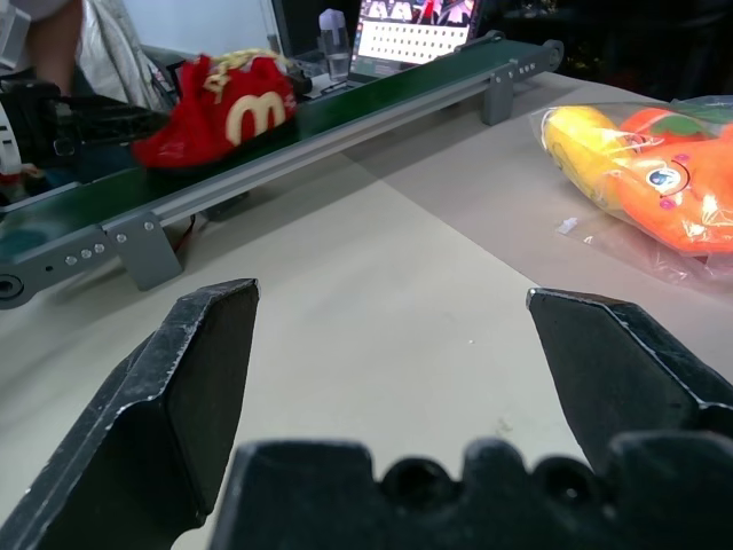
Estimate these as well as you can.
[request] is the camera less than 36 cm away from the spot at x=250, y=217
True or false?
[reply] False.
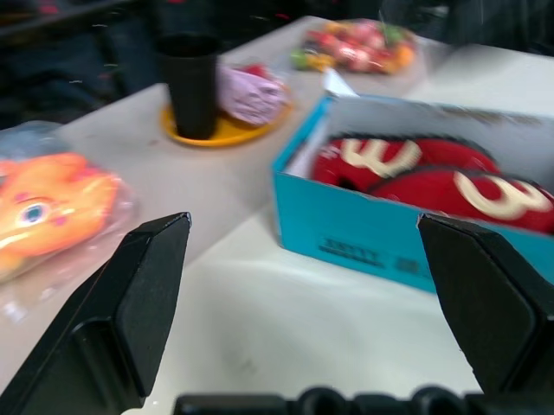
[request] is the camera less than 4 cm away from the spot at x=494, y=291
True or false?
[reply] False.
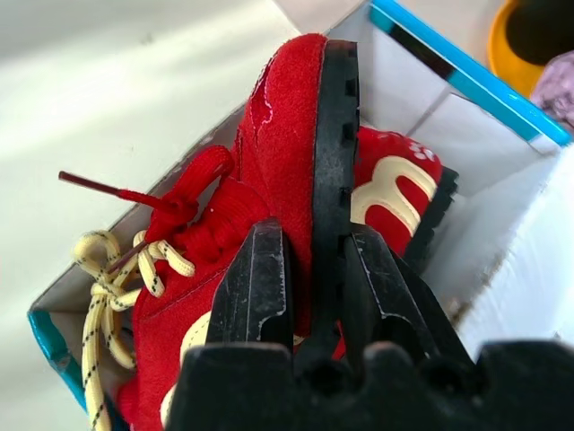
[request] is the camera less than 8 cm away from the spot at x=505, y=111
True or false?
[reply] False.
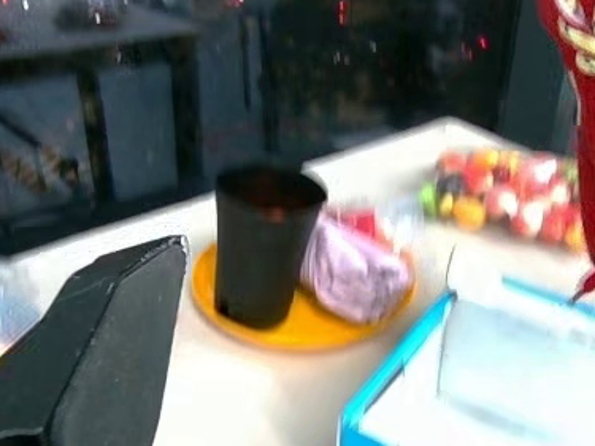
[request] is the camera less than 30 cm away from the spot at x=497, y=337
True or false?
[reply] False.
